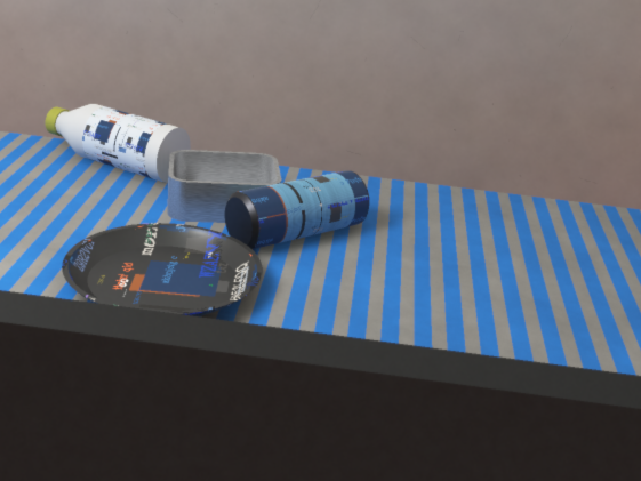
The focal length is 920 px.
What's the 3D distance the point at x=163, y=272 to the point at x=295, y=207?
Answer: around 5.3 inches
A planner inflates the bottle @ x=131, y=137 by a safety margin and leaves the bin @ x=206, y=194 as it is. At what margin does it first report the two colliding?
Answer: around 0.4 inches
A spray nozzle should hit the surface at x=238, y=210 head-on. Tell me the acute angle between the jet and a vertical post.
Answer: around 90°
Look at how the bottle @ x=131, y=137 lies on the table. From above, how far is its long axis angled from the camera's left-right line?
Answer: around 28°
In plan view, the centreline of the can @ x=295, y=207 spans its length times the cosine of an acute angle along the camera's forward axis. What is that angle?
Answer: around 50°
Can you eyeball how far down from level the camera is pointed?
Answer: around 25°
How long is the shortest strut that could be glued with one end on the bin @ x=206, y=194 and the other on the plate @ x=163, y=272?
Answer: around 1.8 inches
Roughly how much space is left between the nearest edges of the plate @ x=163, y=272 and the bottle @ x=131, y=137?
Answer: around 4.6 inches
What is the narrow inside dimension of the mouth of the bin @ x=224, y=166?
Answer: around 3.1 inches
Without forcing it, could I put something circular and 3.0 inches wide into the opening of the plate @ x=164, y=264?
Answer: yes
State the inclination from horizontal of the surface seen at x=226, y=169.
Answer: around 90°
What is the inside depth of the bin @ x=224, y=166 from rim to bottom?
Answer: around 1.4 inches
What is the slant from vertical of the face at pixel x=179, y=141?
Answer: around 0°
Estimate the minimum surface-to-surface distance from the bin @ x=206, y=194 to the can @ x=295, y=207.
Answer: around 0.2 inches
